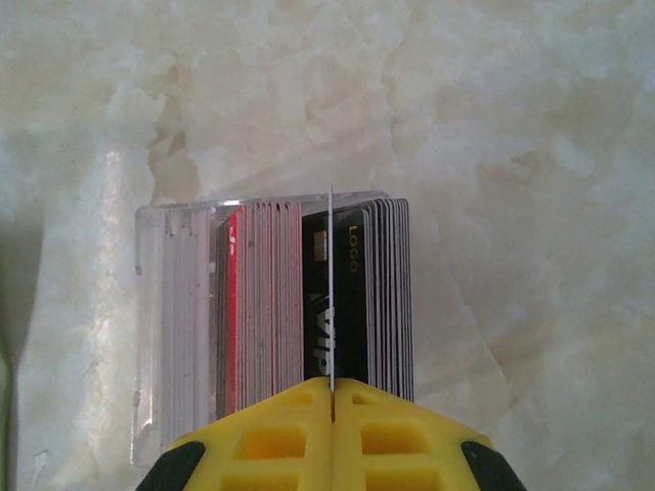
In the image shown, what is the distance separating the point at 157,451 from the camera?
143 mm

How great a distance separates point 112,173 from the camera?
0.21 metres

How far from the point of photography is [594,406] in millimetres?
194

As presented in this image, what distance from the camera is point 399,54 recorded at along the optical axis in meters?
0.21

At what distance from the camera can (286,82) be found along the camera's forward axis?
0.690 feet

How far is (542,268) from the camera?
199 mm

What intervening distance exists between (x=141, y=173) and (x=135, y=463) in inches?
5.71

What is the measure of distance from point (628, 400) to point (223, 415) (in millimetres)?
191

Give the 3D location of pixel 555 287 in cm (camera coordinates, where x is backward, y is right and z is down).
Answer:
(-19.8, 11.3, 1.9)

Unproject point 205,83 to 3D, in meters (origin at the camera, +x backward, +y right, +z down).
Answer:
(-0.211, -0.065, -0.088)

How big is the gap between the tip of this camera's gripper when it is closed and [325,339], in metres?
0.04

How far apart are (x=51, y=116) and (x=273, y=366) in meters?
0.19

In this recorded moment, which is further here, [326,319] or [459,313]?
[459,313]

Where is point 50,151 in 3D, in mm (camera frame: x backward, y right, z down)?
(-211, -147, -52)

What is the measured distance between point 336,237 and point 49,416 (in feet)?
0.59

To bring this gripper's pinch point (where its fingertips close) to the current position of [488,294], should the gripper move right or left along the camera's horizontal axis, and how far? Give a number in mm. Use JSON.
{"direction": "right", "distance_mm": 79}

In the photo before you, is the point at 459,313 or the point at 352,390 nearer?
the point at 352,390

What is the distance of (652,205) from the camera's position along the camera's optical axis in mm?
200

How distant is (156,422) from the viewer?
0.472 ft

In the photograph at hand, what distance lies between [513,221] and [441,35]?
104 millimetres

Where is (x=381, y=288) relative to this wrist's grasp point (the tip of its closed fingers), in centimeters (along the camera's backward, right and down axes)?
(-3.3, 1.6, -2.3)

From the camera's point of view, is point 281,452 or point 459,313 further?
point 459,313

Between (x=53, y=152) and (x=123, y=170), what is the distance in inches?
1.56

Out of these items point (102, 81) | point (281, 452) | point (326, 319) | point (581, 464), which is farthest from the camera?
point (102, 81)

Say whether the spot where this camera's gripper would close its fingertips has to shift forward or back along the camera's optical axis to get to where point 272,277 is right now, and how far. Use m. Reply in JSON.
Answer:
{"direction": "forward", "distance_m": 0.042}

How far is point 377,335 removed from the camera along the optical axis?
0.12 m

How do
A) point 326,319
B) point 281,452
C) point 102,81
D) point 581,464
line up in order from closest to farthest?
1. point 281,452
2. point 326,319
3. point 581,464
4. point 102,81
